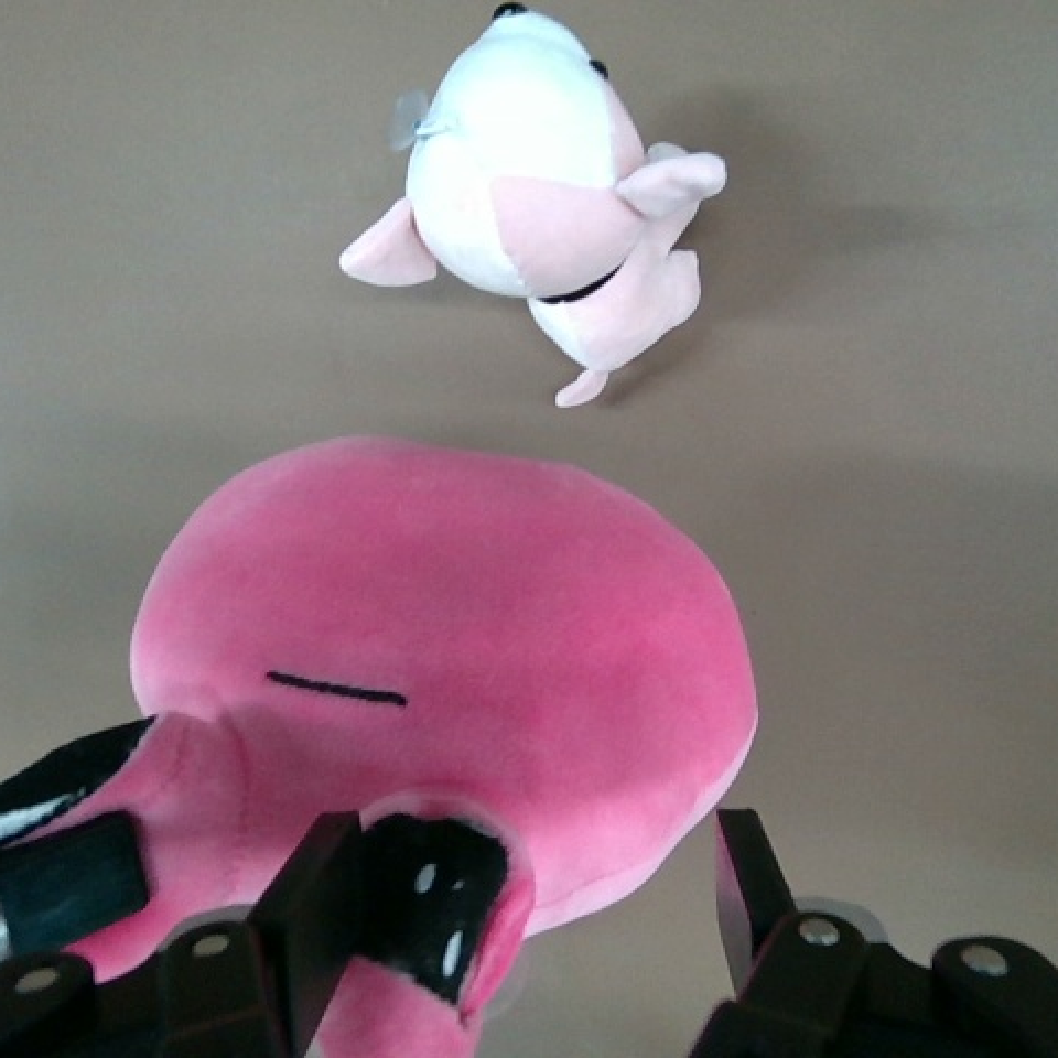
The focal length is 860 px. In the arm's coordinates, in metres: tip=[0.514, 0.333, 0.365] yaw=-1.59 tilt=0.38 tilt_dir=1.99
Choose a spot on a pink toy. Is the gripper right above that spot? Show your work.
Pink toy: at (468, 649)
Going straight down, the gripper lands at: (633, 699)
Gap right in the image ~ -0.038 m
Gap up in the image ~ 0.015 m
Image right, in the arm's axes = (cos(yaw), sin(yaw)) = (cos(-1.59), sin(-1.59)) = (-0.019, -1.000)
Image up, in the arm's axes = (-sin(yaw), cos(yaw)) = (1.000, -0.019)
Move = gap right * image right + gap up * image up = -0.038 * (-0.019, -1.000) + 0.015 * (1.000, -0.019) = (0.016, 0.038) m
New position = tip + move = (0.514, 0.333) + (0.016, 0.038) = (0.530, 0.371) m
Length of the move = sqrt(0.016**2 + 0.038**2) = 0.041 m
Lined up (within 0.02 m)? 0.041 >= 0.02, so no
